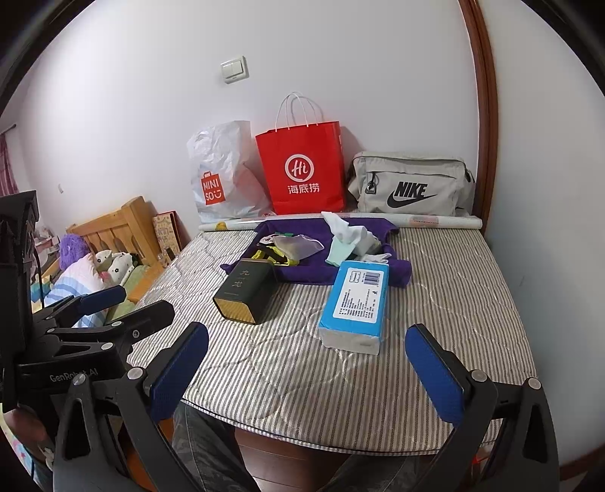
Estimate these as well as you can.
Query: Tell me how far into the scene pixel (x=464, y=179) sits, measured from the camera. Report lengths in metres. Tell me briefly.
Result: Close to 0.535 m.
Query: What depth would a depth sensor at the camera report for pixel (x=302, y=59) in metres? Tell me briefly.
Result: Looks like 0.526 m.
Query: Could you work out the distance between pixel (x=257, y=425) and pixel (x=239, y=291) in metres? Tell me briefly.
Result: Roughly 0.230 m in a straight line.
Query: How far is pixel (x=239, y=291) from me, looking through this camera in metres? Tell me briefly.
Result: About 0.400 m from the camera.
